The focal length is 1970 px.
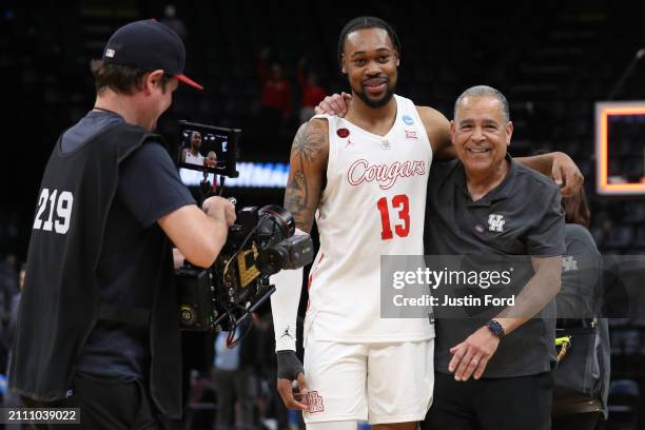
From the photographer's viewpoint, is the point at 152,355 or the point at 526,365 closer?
the point at 152,355

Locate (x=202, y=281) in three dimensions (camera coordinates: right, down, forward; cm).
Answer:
(-39, 22, 642)

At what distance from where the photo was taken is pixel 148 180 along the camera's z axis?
240 inches

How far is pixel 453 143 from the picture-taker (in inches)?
324

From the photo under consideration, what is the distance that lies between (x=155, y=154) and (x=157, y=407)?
798mm

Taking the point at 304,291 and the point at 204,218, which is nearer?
the point at 204,218

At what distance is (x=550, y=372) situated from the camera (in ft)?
26.3

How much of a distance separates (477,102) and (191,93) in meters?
21.8

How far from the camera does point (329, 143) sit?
8312 mm

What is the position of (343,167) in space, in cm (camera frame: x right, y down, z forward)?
(9, -20, 822)

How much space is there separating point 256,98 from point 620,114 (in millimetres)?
13459

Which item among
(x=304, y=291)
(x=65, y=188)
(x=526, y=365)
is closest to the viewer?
(x=65, y=188)

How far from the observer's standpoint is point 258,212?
701cm

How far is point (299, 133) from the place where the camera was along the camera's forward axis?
8.41 metres

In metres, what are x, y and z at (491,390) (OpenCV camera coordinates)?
(0.67, 0.69, 7.79)

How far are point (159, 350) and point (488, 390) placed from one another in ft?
6.41

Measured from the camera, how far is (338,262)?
824cm

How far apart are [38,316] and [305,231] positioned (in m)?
2.18

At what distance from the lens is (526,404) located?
7789 millimetres

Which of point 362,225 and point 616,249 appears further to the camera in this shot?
point 616,249

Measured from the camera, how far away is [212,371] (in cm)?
2428

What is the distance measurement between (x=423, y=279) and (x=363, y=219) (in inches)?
13.9

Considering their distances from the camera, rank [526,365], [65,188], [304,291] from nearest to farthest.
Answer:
[65,188], [526,365], [304,291]
